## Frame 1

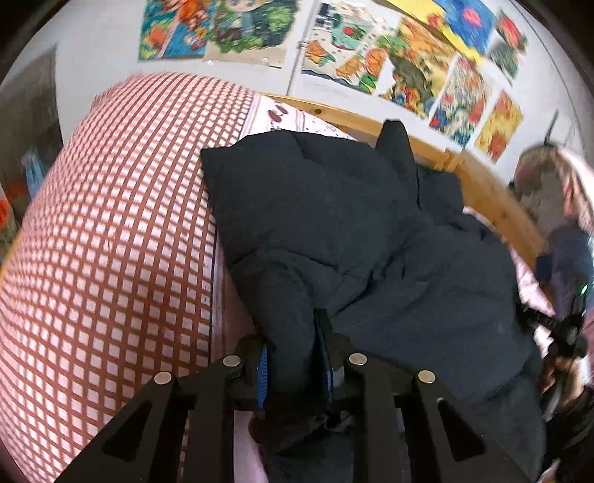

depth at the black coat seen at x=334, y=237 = 13.3 cm
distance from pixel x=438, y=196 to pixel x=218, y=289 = 33.3 cm
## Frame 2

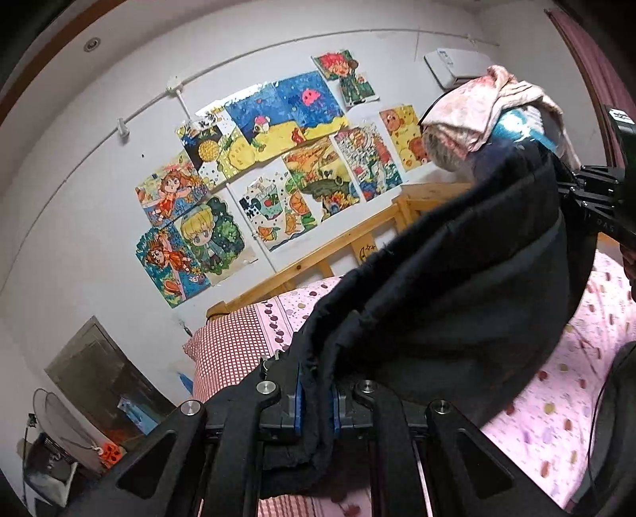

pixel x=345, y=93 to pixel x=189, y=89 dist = 76.3 cm
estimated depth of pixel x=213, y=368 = 50.4 cm
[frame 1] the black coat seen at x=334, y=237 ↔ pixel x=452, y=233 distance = 15.6 cm
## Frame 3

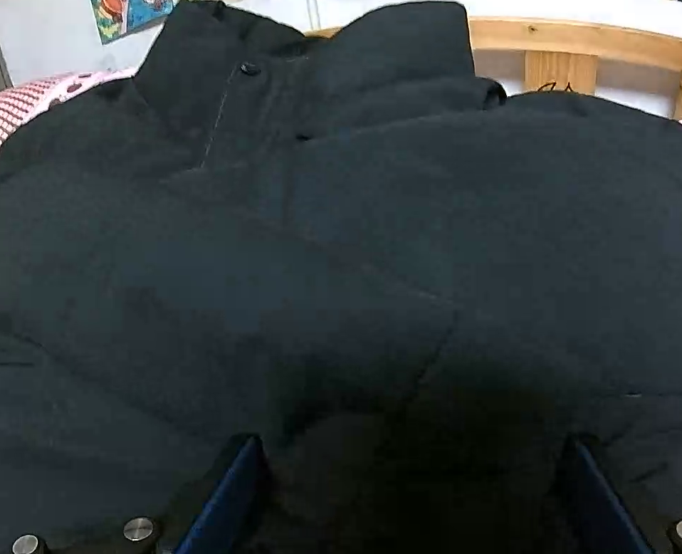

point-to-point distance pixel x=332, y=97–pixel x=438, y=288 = 15.4 cm
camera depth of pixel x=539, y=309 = 10.9 cm
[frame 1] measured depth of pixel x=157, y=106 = 14.4 cm
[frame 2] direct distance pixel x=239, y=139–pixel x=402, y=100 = 92.2 cm
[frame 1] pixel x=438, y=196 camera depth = 29.4 cm
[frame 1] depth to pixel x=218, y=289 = 13.0 cm
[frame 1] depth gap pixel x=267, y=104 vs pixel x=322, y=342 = 12.8 cm
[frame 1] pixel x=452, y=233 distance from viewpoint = 19.7 cm
